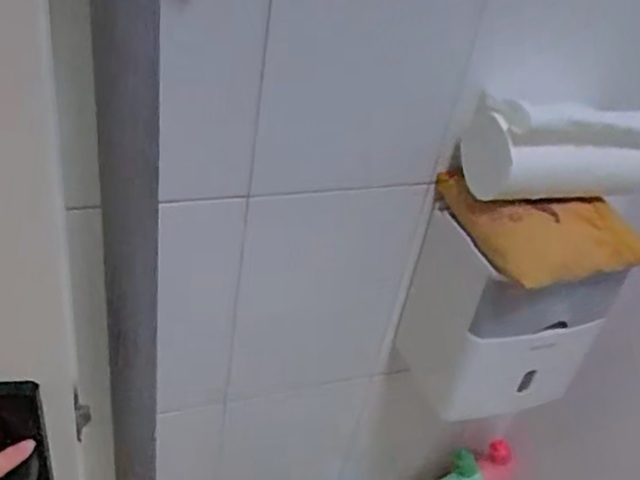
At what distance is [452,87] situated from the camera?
2.050 ft

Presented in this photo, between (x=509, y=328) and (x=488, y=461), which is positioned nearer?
(x=509, y=328)

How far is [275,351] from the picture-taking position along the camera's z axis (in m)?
0.81

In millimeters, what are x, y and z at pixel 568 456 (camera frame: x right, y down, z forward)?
(380, 332, 1027)

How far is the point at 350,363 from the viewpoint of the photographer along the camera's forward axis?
846 millimetres

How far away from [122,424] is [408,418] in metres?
0.43

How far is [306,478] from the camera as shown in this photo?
966mm

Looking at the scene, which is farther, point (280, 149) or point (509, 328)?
point (509, 328)

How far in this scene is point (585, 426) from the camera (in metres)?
1.01

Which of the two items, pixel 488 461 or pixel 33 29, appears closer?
pixel 33 29

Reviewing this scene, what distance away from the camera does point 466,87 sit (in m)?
0.63

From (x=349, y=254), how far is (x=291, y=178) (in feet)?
0.50

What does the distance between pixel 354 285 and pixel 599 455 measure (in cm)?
52.1

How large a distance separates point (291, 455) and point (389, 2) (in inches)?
26.43

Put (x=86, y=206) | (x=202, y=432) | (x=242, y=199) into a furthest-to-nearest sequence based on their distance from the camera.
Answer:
(x=202, y=432) > (x=242, y=199) > (x=86, y=206)

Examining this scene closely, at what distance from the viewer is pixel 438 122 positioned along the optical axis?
67.4 cm

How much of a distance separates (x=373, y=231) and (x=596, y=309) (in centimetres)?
25.1

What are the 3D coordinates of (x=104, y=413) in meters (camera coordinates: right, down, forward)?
(-0.237, 0.190, 0.716)

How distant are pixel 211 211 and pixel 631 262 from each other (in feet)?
1.32

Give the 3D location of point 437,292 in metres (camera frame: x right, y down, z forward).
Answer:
(0.141, 0.063, 0.801)

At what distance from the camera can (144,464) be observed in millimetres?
721

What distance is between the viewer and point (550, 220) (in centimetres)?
66.0

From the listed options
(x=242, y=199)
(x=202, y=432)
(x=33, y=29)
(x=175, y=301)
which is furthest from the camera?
(x=202, y=432)
